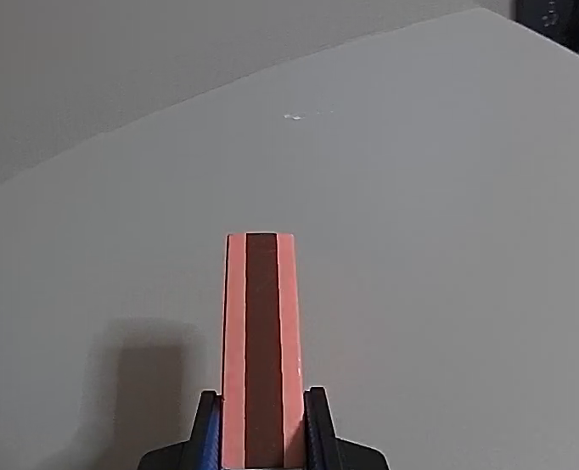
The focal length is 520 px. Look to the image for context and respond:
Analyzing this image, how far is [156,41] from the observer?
0.927ft

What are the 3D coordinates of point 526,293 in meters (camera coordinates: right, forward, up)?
(0.093, 0.188, -0.021)

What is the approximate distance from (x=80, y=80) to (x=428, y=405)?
0.811 ft

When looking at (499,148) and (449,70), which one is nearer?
(499,148)

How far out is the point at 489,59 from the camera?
1.041ft

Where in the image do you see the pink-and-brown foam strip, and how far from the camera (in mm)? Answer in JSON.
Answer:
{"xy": [261, 335], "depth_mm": 121}

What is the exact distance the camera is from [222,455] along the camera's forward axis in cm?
10.1

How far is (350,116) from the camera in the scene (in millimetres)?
283

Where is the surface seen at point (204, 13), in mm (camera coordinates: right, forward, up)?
(-49, 286, 132)

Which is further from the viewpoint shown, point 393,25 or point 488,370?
point 393,25

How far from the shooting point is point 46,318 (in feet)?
0.677

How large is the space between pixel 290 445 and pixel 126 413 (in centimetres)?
9.1

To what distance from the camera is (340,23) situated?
334 mm

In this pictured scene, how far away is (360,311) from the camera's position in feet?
0.628

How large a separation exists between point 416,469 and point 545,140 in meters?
0.189

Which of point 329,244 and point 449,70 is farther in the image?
point 449,70

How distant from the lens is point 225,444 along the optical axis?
0.103 meters

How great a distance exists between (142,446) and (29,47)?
21.4 centimetres
